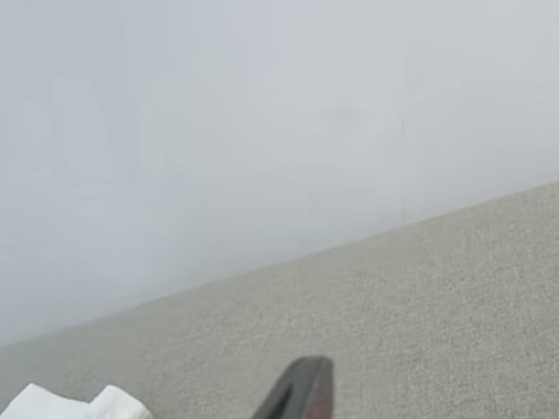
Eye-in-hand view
**Which is more close to camera, pixel (317,33) or pixel (50,232)?**
pixel (317,33)

**At what distance from the camera does pixel (394,300) appear? Write numbers in words.**
thirty-nine centimetres

**What depth would a depth sensor at the camera report for pixel (470,3)? Write numbers in words.**
fifty-four centimetres

**pixel (488,309) further from lens than pixel (227,118)**
no

